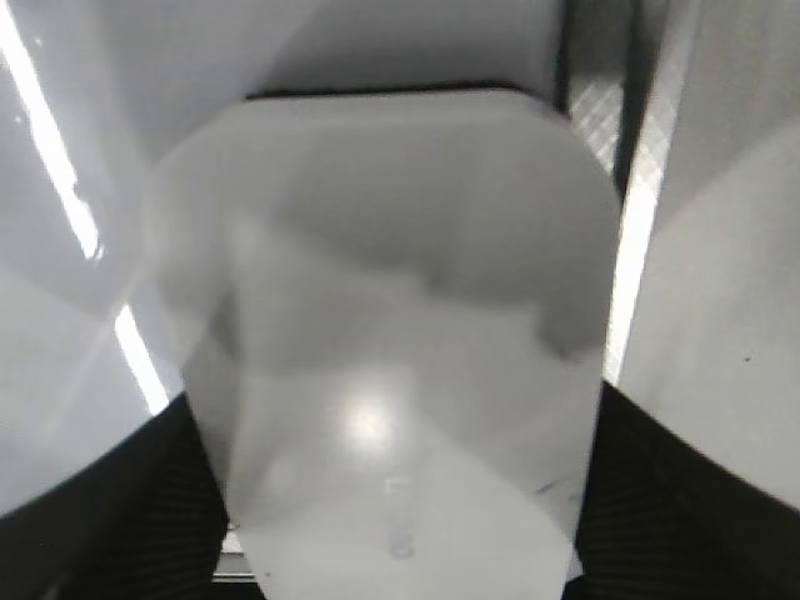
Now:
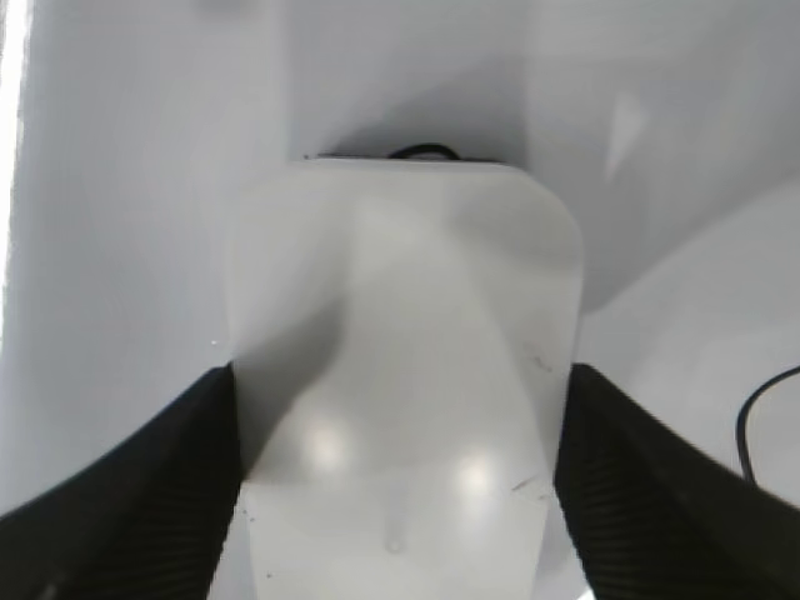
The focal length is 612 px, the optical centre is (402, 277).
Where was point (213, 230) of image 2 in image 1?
out of view
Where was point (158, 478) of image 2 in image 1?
on the gripper
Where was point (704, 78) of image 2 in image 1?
out of view
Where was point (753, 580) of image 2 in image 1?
on the gripper
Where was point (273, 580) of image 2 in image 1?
moved
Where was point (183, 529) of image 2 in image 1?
on the gripper
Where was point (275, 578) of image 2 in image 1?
moved
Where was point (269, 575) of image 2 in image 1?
moved
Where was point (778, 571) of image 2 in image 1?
on the gripper
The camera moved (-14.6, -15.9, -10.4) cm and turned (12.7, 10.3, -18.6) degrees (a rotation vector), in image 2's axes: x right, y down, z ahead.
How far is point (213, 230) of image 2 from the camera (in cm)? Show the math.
Same point in image 1: out of view, so can't triangulate
Depth by eye ≈ 14.7 cm
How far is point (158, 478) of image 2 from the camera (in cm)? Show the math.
Same point in image 1: it moves with the camera, so can't triangulate
Depth by eye ≈ 8.2 cm
